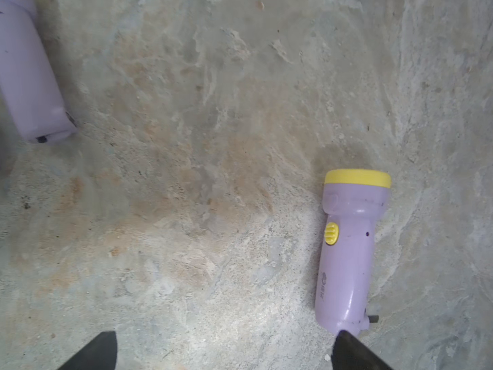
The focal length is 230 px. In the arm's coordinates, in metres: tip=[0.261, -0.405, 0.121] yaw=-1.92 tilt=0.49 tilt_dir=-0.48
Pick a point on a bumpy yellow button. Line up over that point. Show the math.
Bumpy yellow button: at (332, 232)
Where the gripper would land: (215, 272)
Error right in the picture ≈ 0.094 m
Error up in the picture ≈ 0.034 m
Picture right, in the arm's axes = (cos(yaw), sin(yaw)) = (cos(-1.92), sin(-1.92)) = (-0.342, -0.940)
Picture up, in the arm's axes = (-sin(yaw), cos(yaw)) = (0.940, -0.342)
Move = error right × picture right + error up × picture up = 0.094 × (-0.342, -0.940) + 0.034 × (0.940, -0.342) = (0.000, -0.100) m
Target = tip + move = (0.261, -0.405) + (0.000, -0.100) = (0.261, -0.505) m
Distance to move = √(0.000² + (-0.100)²) = 0.100 m
Already lined up (within 0.02 m)? 0.100 ≥ 0.02, so no
